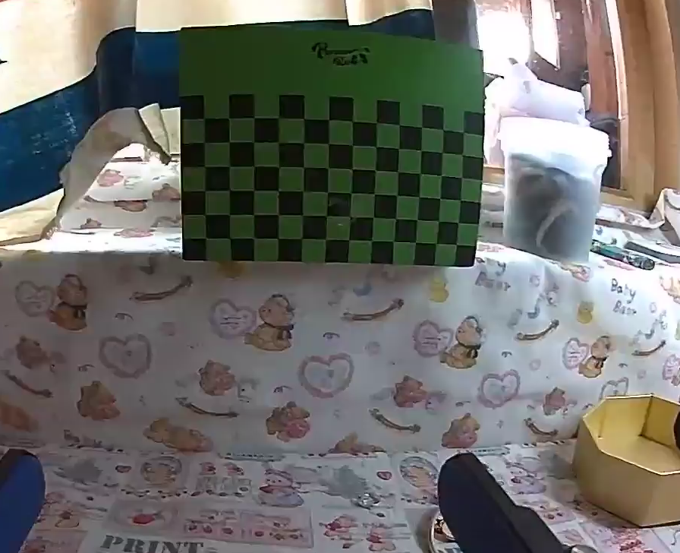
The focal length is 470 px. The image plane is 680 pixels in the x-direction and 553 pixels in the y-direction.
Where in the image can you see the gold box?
(638, 464)

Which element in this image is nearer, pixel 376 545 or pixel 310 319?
pixel 376 545

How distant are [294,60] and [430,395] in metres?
0.232

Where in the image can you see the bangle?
(449, 545)

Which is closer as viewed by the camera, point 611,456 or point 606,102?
point 611,456

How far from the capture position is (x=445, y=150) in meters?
0.258

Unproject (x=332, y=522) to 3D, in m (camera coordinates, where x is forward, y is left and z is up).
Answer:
(0.241, -0.001, -0.140)

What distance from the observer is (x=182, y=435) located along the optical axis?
29.1 centimetres

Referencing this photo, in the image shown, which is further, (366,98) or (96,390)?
(96,390)

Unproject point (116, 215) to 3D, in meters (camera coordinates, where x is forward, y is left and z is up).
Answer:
(0.355, 0.184, 0.054)

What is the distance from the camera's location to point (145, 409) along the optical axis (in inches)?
11.10

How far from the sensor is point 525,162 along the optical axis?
0.332 metres

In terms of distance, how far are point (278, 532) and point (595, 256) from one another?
1.114 feet

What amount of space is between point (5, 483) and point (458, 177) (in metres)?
0.257

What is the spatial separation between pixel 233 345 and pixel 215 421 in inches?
2.25

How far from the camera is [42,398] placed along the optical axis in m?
0.268

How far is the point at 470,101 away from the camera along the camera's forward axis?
0.830 ft

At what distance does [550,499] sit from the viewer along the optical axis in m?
0.272

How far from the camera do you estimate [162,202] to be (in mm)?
361
